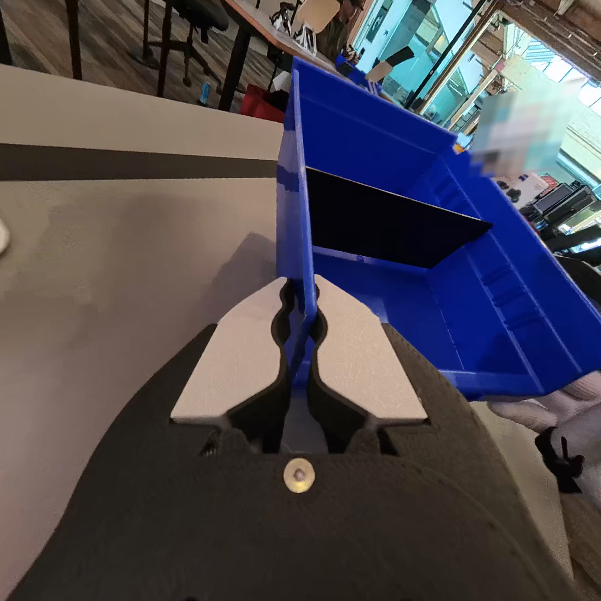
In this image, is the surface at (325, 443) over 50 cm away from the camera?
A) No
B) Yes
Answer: A)
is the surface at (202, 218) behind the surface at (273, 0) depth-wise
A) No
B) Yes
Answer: A)
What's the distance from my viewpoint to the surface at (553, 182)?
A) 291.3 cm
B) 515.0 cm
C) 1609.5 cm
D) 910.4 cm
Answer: A)
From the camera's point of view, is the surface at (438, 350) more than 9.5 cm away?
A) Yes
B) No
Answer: A)
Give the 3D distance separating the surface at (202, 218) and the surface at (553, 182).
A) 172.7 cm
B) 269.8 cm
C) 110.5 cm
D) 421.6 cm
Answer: D)
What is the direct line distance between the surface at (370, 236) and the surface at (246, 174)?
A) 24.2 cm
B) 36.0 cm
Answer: A)
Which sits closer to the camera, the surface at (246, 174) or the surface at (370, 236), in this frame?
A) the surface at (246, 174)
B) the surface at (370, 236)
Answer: B)
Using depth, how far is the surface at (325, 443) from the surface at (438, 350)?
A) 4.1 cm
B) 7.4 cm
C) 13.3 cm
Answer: C)
